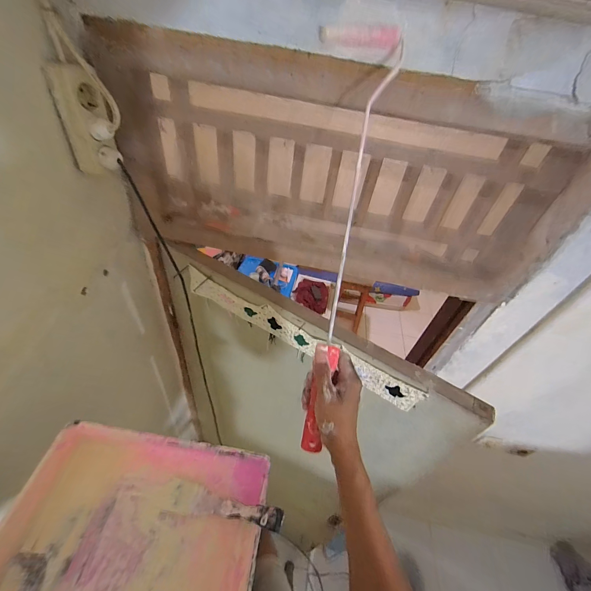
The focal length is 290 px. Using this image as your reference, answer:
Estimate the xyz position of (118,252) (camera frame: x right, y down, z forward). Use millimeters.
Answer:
(-413, -100, 687)

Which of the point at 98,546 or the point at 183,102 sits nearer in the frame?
the point at 98,546

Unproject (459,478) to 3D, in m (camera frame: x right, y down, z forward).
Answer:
(0.995, 1.111, 1.790)

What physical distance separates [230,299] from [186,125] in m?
0.39

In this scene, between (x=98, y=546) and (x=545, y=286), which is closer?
(x=98, y=546)

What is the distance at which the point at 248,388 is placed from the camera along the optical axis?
1114 mm

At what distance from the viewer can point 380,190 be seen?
2.144 ft

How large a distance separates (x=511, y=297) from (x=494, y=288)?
0.167ft

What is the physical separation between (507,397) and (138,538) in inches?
58.08

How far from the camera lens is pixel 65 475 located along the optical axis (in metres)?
0.48

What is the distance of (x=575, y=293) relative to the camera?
670mm

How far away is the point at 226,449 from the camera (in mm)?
530

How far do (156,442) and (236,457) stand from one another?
5.59 inches

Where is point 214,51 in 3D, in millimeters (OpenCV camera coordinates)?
(-130, -389, 469)

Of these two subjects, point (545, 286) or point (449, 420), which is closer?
point (449, 420)

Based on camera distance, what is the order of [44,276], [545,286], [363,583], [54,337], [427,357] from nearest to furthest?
[363,583]
[44,276]
[54,337]
[545,286]
[427,357]

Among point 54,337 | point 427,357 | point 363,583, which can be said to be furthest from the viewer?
point 427,357

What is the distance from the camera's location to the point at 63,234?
0.54 metres

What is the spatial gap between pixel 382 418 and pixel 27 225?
765 mm

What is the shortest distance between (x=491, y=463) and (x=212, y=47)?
201.3 centimetres

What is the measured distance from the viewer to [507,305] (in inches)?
28.15

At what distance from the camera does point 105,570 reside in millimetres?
420

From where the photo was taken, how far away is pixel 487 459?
1545mm
